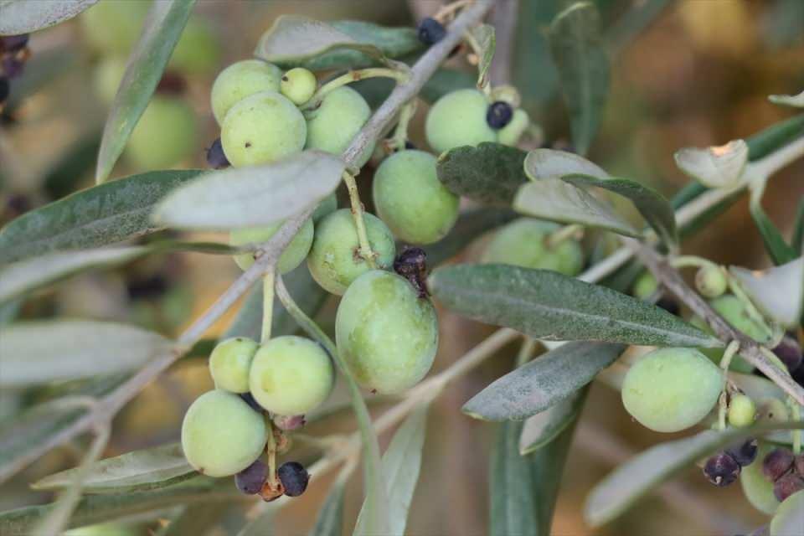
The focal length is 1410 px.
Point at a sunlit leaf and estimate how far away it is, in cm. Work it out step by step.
Pixel: (559, 307)
Opposite edges: (428, 280), (719, 342)
Span in the image = √((719 - 428)² + (342 - 280)²) = 298 px
Physical span ≈ 4.9 cm
Distance = focal length · physical span / span in the image = 1410 · 4.9 / 298 = 23.2 cm
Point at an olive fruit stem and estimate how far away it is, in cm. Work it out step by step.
Pixel: (352, 79)
Opposite edges: (299, 106), (406, 72)
Span in the image = √((406 - 299)² + (106 - 72)²) = 112 px
Physical span ≈ 2.0 cm
Distance = focal length · physical span / span in the image = 1410 · 2.0 / 112 = 25.2 cm
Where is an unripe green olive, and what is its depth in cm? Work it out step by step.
Pixel: (386, 332)
Opposite edges: (371, 270), (400, 391)
Span in the image = √((400 - 371)² + (391 - 270)²) = 124 px
Physical span ≈ 2.0 cm
Distance = focal length · physical span / span in the image = 1410 · 2.0 / 124 = 22.7 cm
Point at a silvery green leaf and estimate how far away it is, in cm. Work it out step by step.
Pixel: (253, 193)
Opposite edges: (152, 218), (345, 167)
Span in the image = √((345 - 152)² + (218 - 167)²) = 200 px
Physical span ≈ 2.9 cm
Distance = focal length · physical span / span in the image = 1410 · 2.9 / 200 = 20.4 cm
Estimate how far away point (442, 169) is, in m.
0.25
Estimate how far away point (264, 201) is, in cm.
20.7
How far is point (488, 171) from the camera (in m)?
0.26
